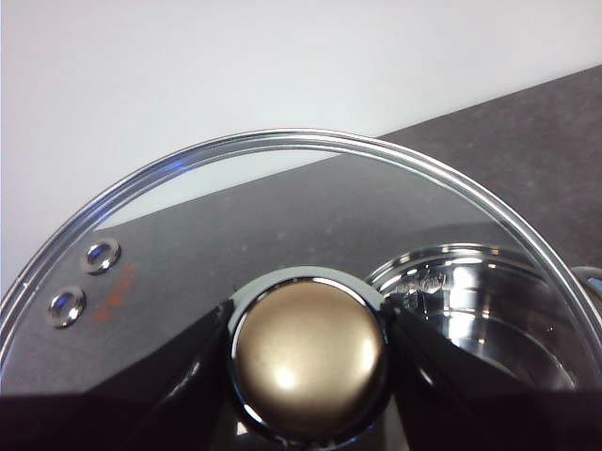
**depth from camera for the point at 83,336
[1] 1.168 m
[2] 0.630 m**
[2] 0.630 m

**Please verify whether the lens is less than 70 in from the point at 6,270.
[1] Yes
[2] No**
[1] Yes

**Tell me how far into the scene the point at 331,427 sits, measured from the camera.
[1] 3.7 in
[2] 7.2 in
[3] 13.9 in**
[1] 3.7 in

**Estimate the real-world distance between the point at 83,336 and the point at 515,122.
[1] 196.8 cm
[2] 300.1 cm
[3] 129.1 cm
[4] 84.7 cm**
[4] 84.7 cm

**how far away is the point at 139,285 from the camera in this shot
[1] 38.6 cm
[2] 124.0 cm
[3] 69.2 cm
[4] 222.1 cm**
[3] 69.2 cm

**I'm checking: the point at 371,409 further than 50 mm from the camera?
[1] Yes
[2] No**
[1] Yes

